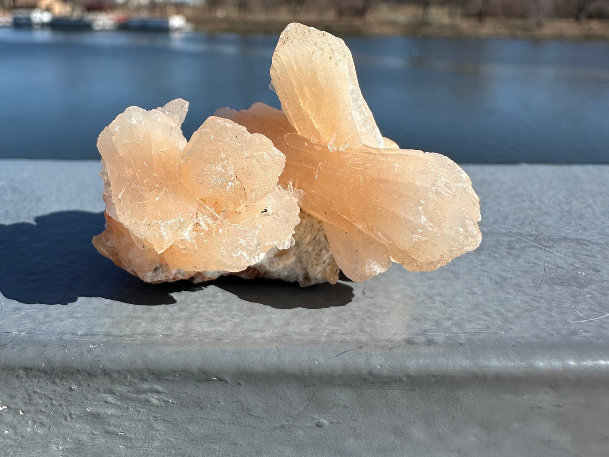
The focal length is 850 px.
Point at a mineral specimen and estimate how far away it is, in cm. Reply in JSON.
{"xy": [309, 169], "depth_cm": 16.6}
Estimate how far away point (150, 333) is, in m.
0.15
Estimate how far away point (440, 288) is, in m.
0.17
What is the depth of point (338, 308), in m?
0.17
